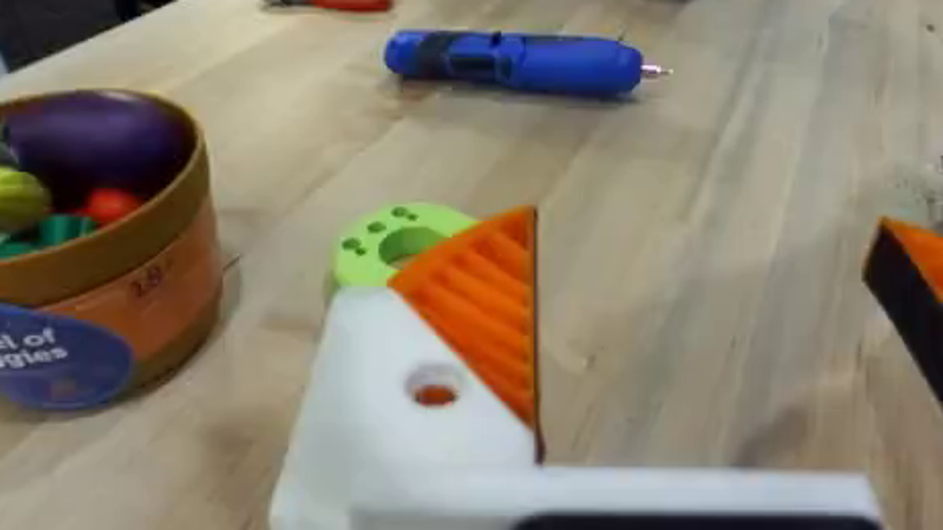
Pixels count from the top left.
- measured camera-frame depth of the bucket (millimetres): 298
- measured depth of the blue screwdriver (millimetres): 575
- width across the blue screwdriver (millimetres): 41
